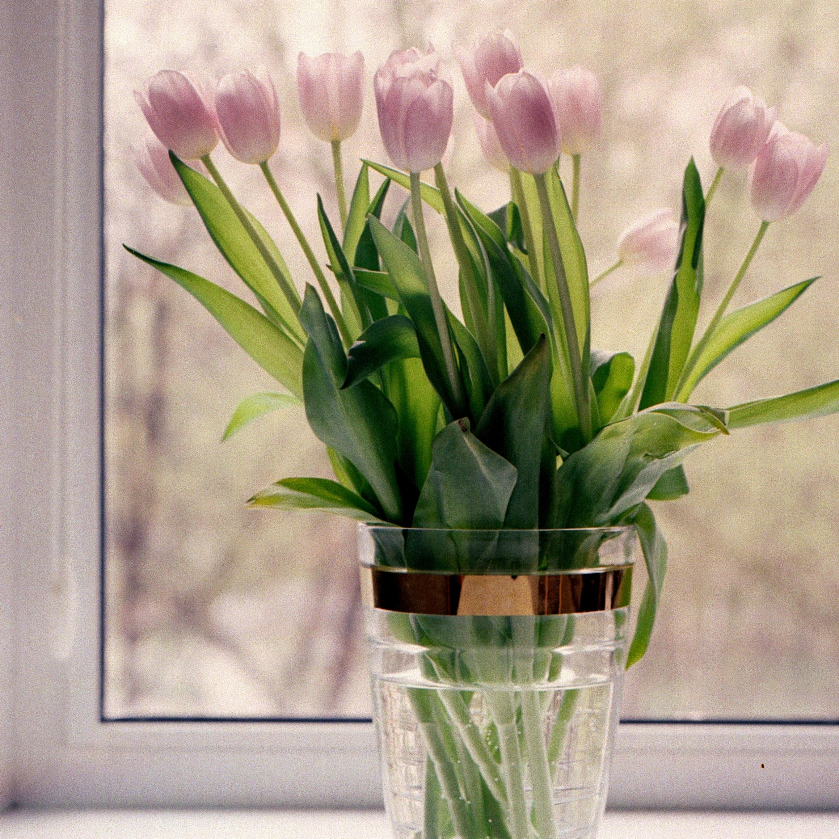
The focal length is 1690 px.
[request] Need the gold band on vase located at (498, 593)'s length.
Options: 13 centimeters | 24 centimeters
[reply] 13 centimeters
